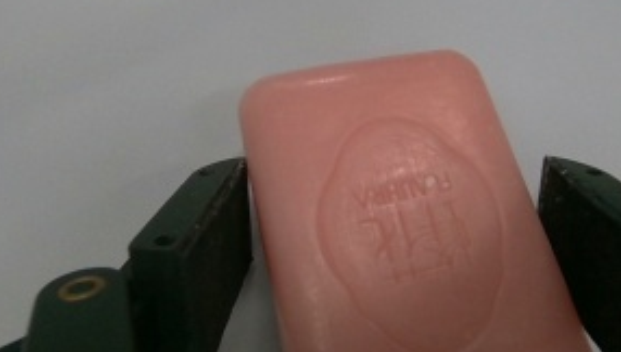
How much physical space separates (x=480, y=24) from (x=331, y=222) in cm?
8.6

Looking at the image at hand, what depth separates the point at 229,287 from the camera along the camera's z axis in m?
0.083

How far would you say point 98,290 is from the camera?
2.60 inches

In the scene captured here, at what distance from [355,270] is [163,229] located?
3.1 centimetres

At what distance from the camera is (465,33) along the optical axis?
0.132 m

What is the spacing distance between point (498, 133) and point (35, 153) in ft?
0.352

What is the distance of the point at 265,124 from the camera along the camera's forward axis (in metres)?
0.091

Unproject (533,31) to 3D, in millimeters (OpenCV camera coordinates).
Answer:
(66, -43, 133)

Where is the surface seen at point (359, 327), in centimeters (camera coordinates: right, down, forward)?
(0.8, 2.5, 7.7)

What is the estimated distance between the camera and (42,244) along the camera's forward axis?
0.363ft

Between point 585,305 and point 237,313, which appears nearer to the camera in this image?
point 585,305

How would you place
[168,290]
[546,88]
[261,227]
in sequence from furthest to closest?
[546,88] → [261,227] → [168,290]

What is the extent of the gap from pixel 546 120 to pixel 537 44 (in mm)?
25

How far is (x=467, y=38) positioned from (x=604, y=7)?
1.83 inches

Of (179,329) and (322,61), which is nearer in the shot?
(179,329)

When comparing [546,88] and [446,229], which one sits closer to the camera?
[446,229]

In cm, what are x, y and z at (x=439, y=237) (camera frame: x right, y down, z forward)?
(2.3, 1.1, 8.2)

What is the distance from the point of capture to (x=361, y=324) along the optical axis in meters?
0.077

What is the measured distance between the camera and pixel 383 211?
0.083 metres

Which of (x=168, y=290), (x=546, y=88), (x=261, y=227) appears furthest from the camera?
(x=546, y=88)

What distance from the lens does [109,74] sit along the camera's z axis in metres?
0.126

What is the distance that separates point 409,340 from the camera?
0.250ft

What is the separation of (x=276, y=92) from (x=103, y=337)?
0.176ft
